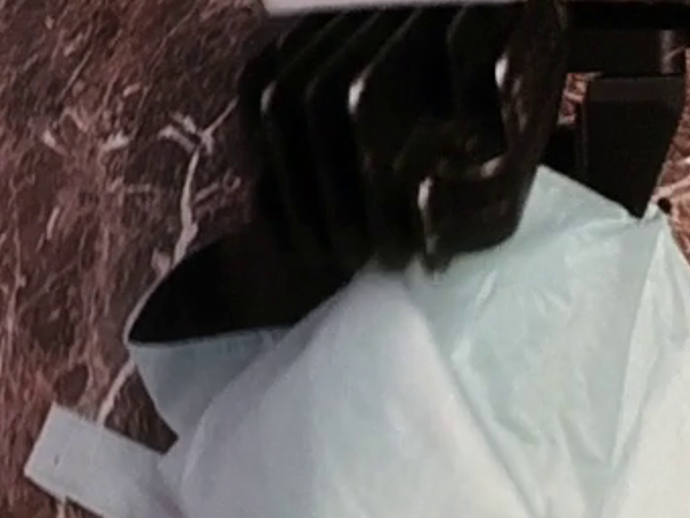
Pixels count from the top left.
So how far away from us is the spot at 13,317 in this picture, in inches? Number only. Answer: 11.0
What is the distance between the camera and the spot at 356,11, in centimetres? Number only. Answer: 7.8
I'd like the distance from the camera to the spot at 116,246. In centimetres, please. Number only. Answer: 28.0
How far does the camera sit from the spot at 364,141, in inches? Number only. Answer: 2.7
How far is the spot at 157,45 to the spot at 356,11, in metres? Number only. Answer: 0.281
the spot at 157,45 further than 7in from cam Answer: yep
